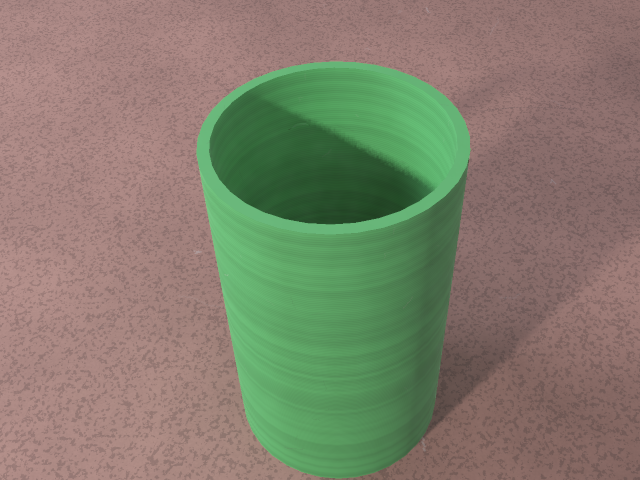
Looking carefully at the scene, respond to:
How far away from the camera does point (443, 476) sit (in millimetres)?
239

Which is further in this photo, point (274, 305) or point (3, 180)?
point (3, 180)

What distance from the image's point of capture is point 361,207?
0.240 meters

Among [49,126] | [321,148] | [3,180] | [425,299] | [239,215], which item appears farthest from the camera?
[49,126]

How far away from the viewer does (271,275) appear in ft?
0.579

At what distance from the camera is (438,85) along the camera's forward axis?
384 millimetres

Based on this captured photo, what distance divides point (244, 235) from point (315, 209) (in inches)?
2.82

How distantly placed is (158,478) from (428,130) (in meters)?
0.136

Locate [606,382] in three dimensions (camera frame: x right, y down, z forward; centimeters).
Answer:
(9.7, 4.8, 26.1)

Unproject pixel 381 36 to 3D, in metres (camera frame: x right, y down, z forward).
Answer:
(0.033, -0.111, 0.418)

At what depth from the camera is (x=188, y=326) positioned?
283 millimetres

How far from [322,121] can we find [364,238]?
0.064m

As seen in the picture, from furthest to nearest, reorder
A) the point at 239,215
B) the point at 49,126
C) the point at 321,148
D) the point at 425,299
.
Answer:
1. the point at 49,126
2. the point at 321,148
3. the point at 425,299
4. the point at 239,215

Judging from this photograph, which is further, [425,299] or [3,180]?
[3,180]

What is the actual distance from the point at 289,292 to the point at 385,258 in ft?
0.080

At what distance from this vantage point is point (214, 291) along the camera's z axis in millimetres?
295

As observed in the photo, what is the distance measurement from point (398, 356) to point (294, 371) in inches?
1.08

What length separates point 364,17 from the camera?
432 mm

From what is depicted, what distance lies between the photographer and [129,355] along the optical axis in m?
0.275

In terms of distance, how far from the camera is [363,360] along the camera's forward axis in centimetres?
19.6

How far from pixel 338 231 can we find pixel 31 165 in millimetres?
234

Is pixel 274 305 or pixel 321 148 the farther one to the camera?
pixel 321 148

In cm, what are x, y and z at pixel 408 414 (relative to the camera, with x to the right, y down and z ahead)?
(2.6, 5.1, 22.6)
